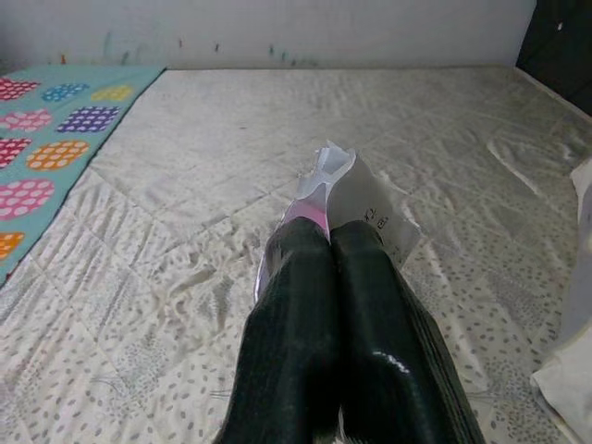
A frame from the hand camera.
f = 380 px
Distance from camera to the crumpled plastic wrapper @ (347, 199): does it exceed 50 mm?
yes
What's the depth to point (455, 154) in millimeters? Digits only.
829
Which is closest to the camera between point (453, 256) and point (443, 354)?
point (443, 354)
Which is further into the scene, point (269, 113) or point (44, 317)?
point (269, 113)
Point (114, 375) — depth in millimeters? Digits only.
452
